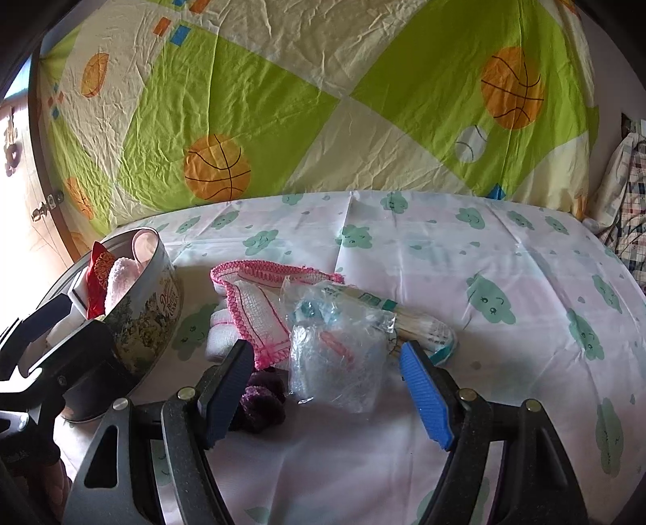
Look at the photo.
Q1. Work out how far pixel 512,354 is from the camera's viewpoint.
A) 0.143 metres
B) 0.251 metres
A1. A

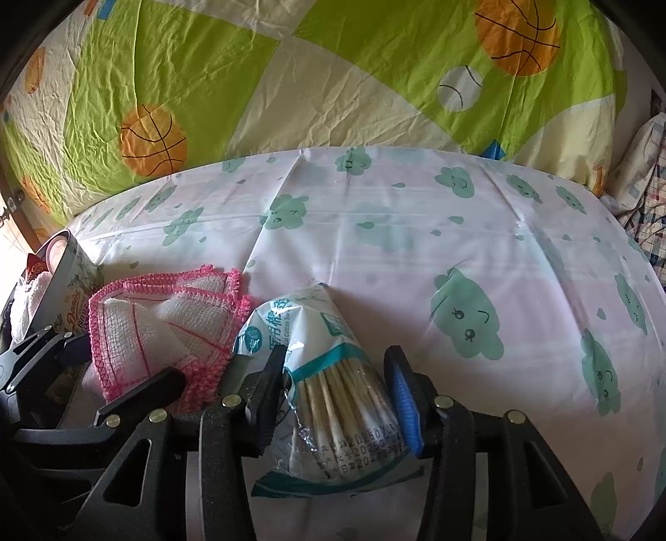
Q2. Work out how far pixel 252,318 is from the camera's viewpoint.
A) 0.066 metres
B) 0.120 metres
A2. B

